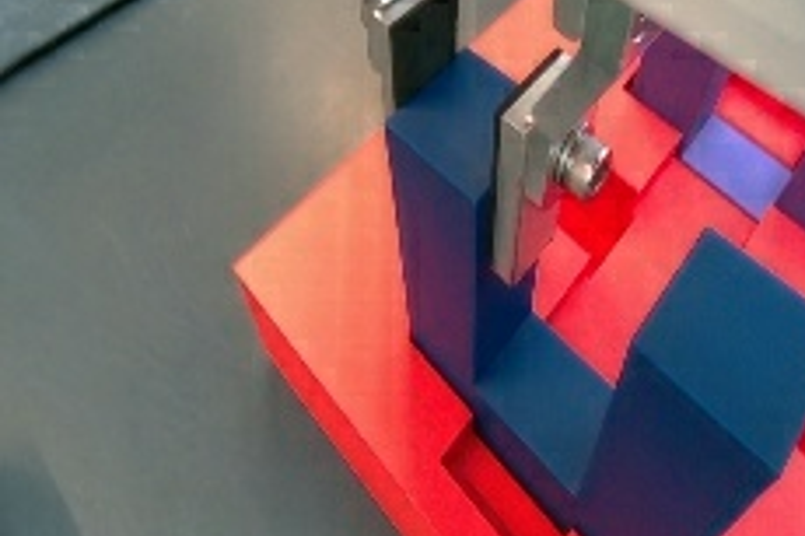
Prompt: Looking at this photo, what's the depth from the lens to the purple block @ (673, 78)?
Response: Around 22.6 centimetres

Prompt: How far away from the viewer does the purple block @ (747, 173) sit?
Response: Around 23.9 centimetres

